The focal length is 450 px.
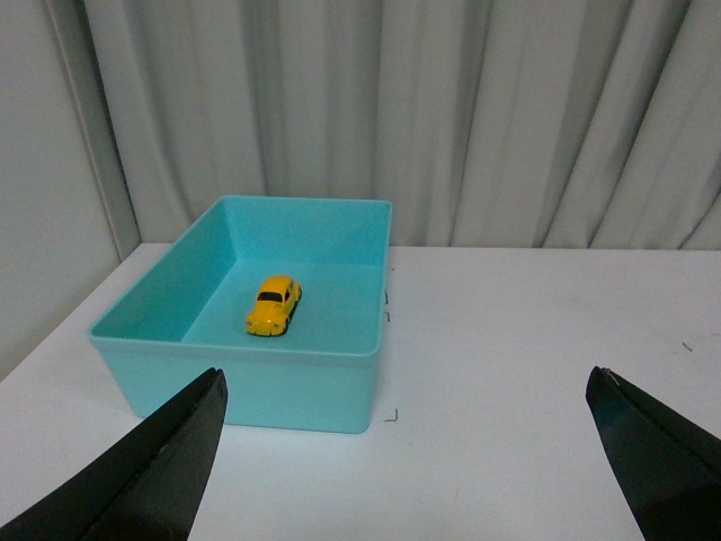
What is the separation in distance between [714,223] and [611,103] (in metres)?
0.278

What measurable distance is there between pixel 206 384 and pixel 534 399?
0.420 metres

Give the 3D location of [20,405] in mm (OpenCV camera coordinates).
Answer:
(-328, 124, 431)

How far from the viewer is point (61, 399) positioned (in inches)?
17.18

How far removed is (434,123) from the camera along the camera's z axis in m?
0.577

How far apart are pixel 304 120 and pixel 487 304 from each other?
1.111ft

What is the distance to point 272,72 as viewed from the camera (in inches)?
22.18

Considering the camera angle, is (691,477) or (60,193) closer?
(691,477)

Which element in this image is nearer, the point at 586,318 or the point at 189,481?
the point at 189,481

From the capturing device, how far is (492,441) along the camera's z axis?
40.0 cm

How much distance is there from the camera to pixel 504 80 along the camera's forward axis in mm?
549

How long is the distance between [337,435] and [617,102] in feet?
1.719

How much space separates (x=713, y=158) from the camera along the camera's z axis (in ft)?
1.933

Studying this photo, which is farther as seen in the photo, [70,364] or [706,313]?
[706,313]

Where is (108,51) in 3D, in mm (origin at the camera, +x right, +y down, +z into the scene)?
(-303, -272, 537)

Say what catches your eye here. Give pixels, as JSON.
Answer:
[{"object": "turquoise bin", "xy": [242, 384]}]

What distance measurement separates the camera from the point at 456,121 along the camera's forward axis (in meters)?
0.581

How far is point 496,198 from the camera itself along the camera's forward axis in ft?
2.077
